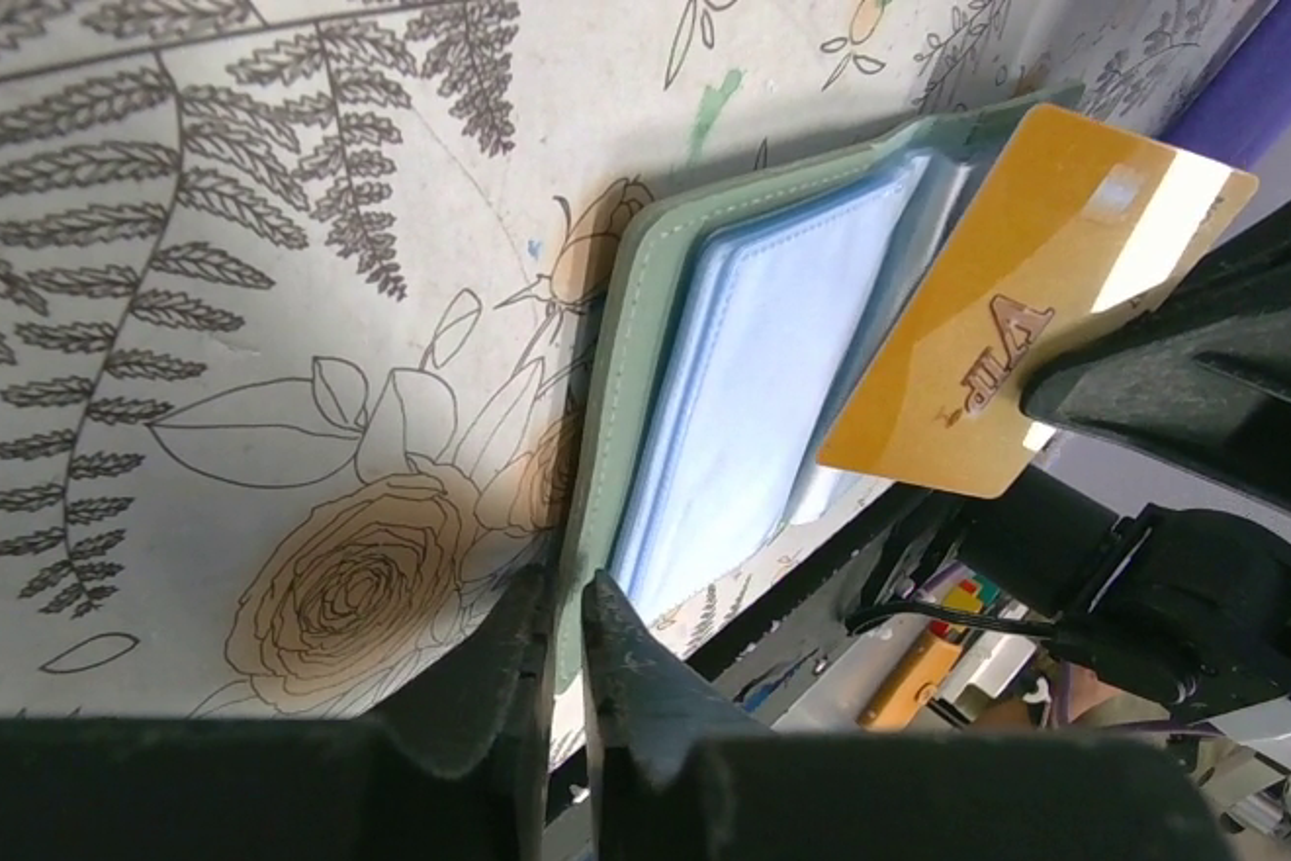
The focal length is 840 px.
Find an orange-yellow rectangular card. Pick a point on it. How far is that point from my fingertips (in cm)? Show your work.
Where the fingertips would meet: at (564, 585), depth ~ 14.9 cm
Orange-yellow rectangular card: at (1100, 214), depth ~ 16.1 cm
Forward = object depth - fingertip depth = 16.1 - 14.9 = 1.2 cm
Right of the fingertips ~ 10.3 cm
Down from the fingertips ~ -7.0 cm
Distance = sqrt(forward**2 + right**2 + down**2) = sqrt(1.2**2 + 10.3**2 + (-7.0)**2) = 12.5 cm
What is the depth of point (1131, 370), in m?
0.178
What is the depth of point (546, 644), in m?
0.118
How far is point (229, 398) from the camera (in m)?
0.083
